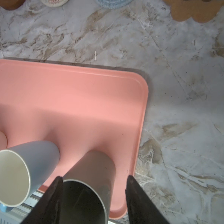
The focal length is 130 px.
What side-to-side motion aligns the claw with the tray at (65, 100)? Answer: 6 cm left
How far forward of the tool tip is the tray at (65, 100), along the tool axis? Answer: 20 cm
